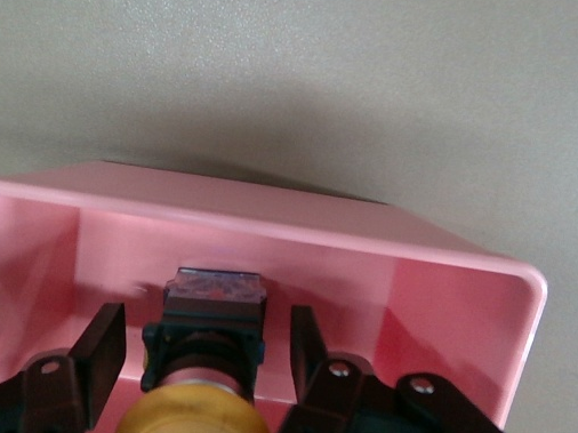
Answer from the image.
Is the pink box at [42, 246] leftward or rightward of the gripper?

Easy: left.

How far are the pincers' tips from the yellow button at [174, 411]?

Around 0.063 meters, I'd say.

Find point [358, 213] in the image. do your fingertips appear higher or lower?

The fingertips are lower in the image.

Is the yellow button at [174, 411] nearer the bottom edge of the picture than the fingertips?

Yes.

